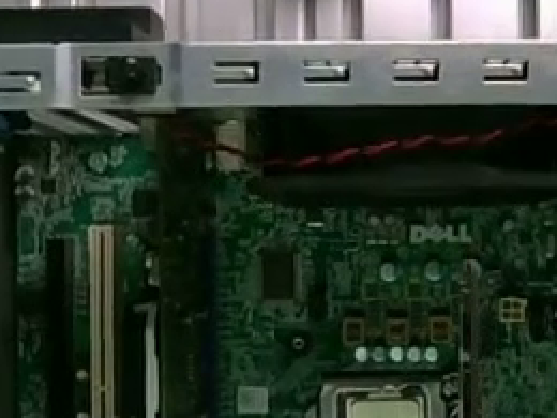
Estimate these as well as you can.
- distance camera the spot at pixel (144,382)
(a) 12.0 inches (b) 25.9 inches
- (a)
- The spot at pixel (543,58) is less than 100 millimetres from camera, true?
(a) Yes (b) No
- (b)
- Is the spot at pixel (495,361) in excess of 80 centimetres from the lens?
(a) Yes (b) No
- (b)
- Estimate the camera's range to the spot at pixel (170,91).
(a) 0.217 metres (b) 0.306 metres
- (a)
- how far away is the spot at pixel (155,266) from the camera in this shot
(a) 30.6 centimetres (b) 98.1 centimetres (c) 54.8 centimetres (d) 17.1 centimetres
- (a)
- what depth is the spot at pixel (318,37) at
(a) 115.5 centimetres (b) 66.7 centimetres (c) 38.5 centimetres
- (c)
